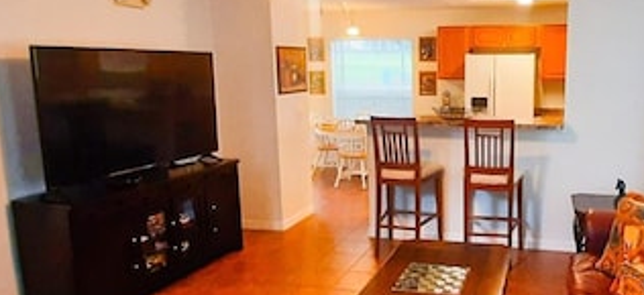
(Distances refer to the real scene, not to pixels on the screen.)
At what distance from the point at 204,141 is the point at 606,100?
10.1ft

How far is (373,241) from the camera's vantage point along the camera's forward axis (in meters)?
4.66

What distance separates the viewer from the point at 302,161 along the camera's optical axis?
554cm

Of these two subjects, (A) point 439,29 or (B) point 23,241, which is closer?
(B) point 23,241

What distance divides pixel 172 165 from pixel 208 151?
30cm

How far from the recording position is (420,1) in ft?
20.9

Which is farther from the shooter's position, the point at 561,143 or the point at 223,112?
the point at 223,112

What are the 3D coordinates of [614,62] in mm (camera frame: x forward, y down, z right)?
(3833, -648, 2195)

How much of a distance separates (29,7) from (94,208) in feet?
4.14

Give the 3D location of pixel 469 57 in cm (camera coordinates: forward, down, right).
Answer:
(652, -109, 181)

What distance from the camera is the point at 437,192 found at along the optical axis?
14.6ft

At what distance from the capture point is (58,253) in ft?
11.3

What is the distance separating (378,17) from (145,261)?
4989 mm

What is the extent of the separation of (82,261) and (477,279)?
2.21 meters

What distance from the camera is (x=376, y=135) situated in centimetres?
425

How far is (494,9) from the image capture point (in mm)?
7037

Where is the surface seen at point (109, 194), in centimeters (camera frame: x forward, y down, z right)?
(360, 28, -121)

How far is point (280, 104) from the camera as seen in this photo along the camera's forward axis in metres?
5.09

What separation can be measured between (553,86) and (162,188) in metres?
5.00

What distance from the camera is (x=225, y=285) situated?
3970mm

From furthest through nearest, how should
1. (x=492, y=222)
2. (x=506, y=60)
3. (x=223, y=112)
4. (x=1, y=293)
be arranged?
1. (x=506, y=60)
2. (x=223, y=112)
3. (x=492, y=222)
4. (x=1, y=293)

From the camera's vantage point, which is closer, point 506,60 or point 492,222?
point 492,222

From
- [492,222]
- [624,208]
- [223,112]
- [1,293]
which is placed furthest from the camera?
[223,112]
